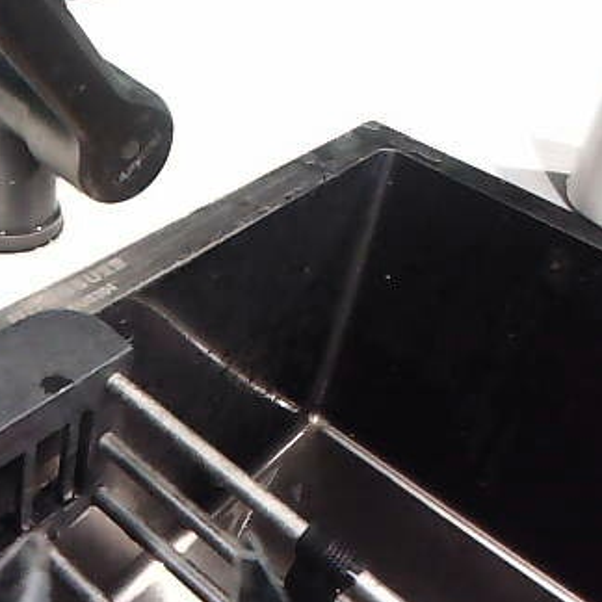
Q1. Lateral shift needed to align the end effector with the faucet? (Unit: mm)
A1. left 68 mm

Q2. if the hand moves 100 mm straight ahead, does it still fall short of the faucet
A2. yes

